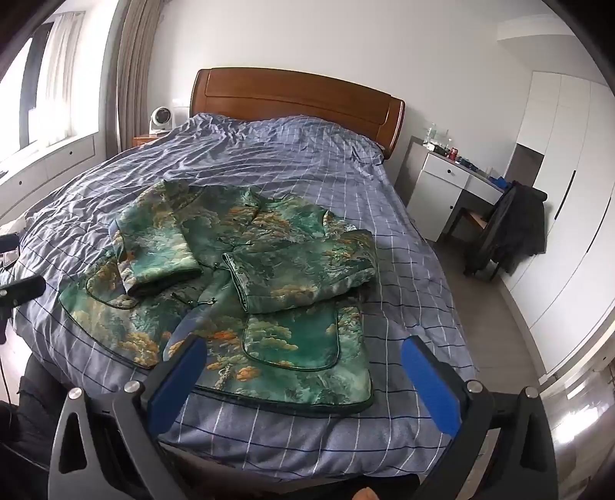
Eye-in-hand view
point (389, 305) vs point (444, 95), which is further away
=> I'd go with point (444, 95).
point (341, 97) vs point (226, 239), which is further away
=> I'd go with point (341, 97).
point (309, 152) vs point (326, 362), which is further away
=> I'd go with point (309, 152).
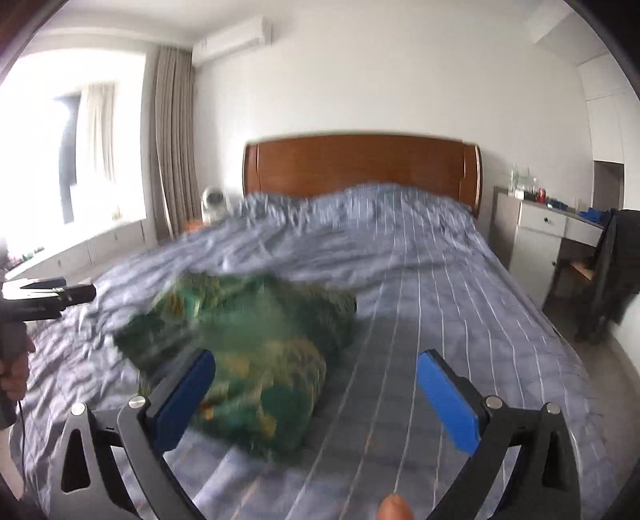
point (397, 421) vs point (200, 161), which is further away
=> I'd go with point (200, 161).
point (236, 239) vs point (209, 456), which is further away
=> I'd go with point (236, 239).
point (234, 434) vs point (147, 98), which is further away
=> I'd go with point (147, 98).
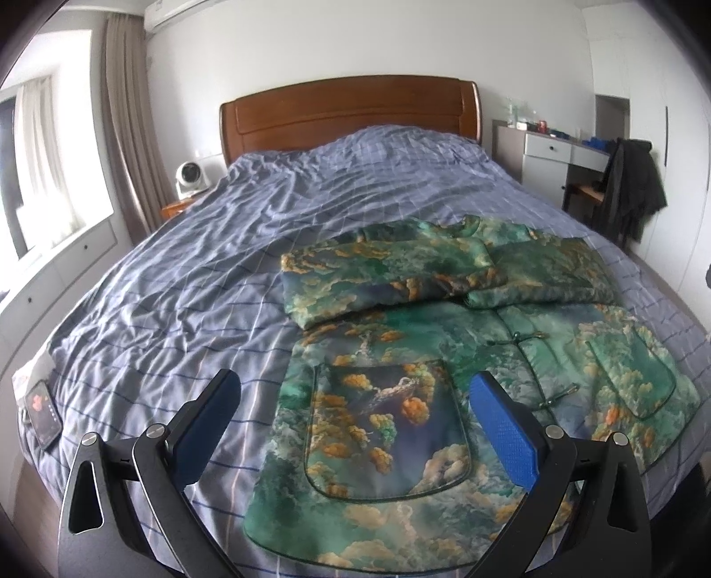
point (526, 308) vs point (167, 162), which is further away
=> I'd go with point (167, 162).
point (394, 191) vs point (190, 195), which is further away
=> I'd go with point (190, 195).
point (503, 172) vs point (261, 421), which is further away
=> I'd go with point (503, 172).
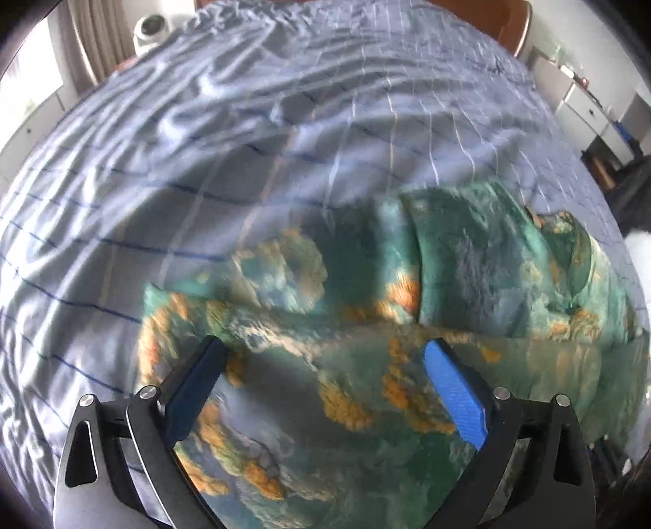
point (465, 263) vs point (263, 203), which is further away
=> I'd go with point (263, 203).
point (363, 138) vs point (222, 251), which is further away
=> I'd go with point (363, 138).
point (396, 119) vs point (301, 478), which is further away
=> I'd go with point (396, 119).
